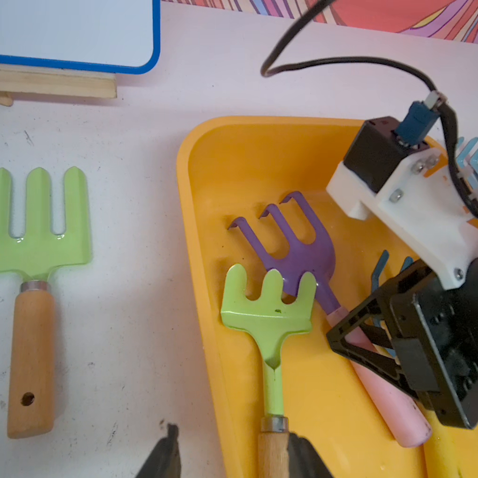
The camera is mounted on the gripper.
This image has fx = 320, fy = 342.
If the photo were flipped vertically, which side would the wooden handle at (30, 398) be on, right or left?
left
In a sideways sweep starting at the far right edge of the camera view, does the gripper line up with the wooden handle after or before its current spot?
after
